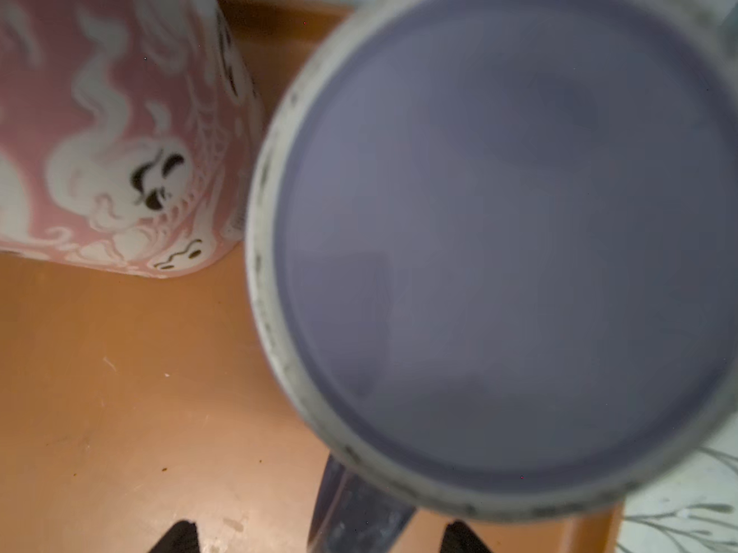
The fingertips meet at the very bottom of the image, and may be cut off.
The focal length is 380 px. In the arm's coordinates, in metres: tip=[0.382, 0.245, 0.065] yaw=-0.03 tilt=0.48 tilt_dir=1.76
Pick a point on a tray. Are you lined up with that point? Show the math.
Tray: pixel (95, 415)
Spot straight below the gripper: (317, 541)
Gap right in the image: about -0.095 m
Gap up in the image: about 0.016 m
Image right, in the arm's axes = (cos(yaw), sin(yaw)) = (cos(-0.03), sin(-0.03)) = (1.000, -0.030)
Image up, in the arm's axes = (-sin(yaw), cos(yaw)) = (0.030, 1.000)
Move = gap right * image right + gap up * image up = -0.095 * (1.000, -0.030) + 0.016 * (0.030, 1.000) = (-0.095, 0.019) m
Target = tip + move = (0.382, 0.245) + (-0.095, 0.019) = (0.287, 0.264) m
Distance to move = sqrt((-0.095)^2 + 0.019^2) = 0.097 m
Lined up (within 0.02 m)? 0.097 >= 0.02, so no
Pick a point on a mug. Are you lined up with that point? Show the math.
Mug: pixel (581, 119)
Spot straight below the gripper: (317, 541)
Gap right in the image: about 0.041 m
Gap up in the image: about 0.077 m
Image right, in the arm's axes = (cos(yaw), sin(yaw)) = (cos(-0.03), sin(-0.03)) = (1.000, -0.030)
Image up, in the arm's axes = (-sin(yaw), cos(yaw)) = (0.030, 1.000)
Move = gap right * image right + gap up * image up = 0.041 * (1.000, -0.030) + 0.077 * (0.030, 1.000) = (0.043, 0.076) m
Target = tip + move = (0.382, 0.245) + (0.043, 0.076) = (0.425, 0.321) m
Distance to move = sqrt(0.043^2 + 0.076^2) = 0.087 m
Lined up (within 0.02 m)? 0.087 >= 0.02, so no
